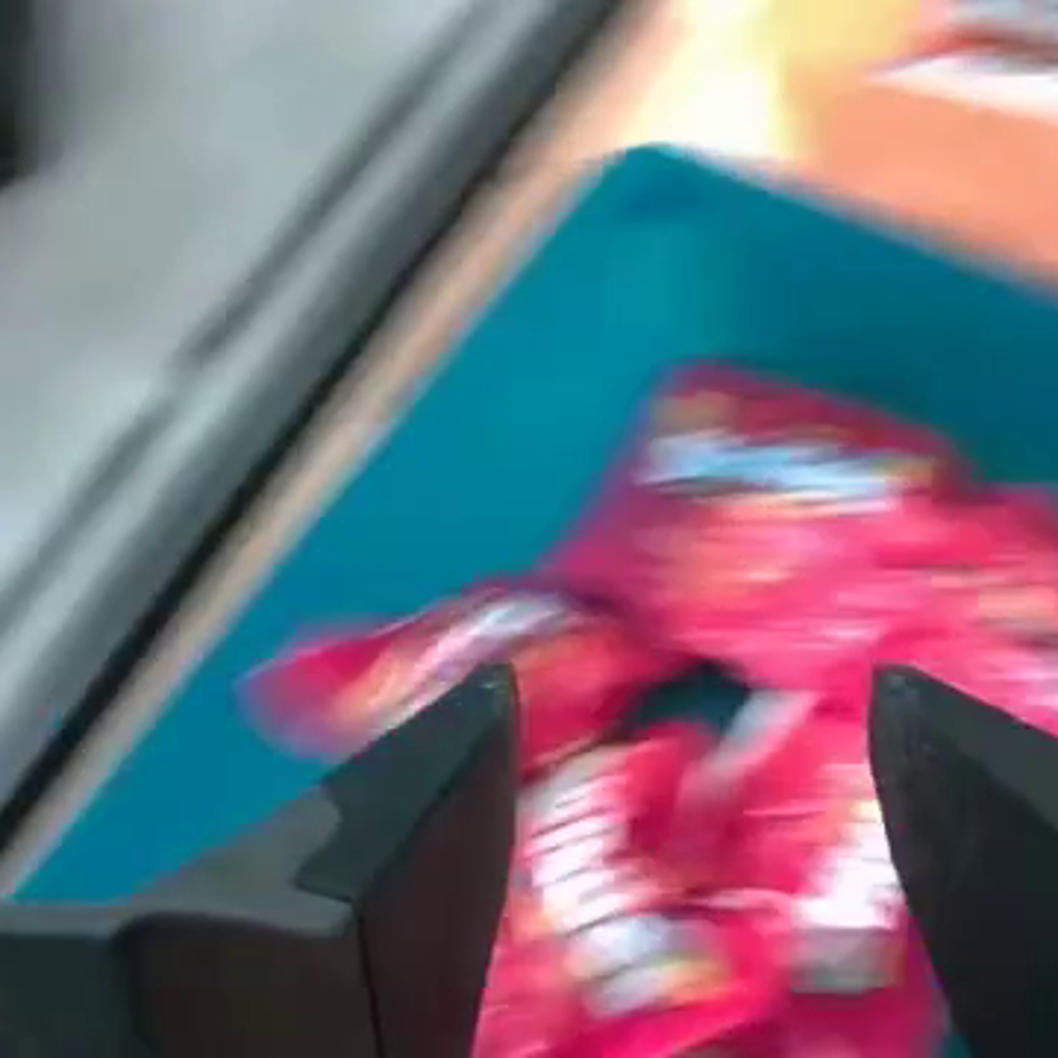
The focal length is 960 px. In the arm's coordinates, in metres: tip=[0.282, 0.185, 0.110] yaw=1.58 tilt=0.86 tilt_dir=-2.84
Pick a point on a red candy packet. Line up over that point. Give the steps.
Red candy packet: at (357, 677)
Going straight down, the gripper lands at: (812, 829)
Gap right in the picture ≈ -0.090 m
Gap up in the picture ≈ 0.033 m
Picture right, in the arm's axes = (cos(yaw), sin(yaw)) = (cos(1.58), sin(1.58)) = (-0.009, 1.000)
Picture up, in the arm's axes = (-sin(yaw), cos(yaw)) = (-1.000, -0.009)
Move = gap right · picture right + gap up · picture up = -0.090 · (-0.009, 1.000) + 0.033 · (-1.000, -0.009) = (-0.032, -0.090) m
Target = tip + move = (0.282, 0.185) + (-0.032, -0.090) = (0.250, 0.095) m
Distance to move = √((-0.032)² + (-0.090)²) = 0.096 m
Lined up to begin with (within 0.02 m)? 0.096 ≥ 0.02, so no
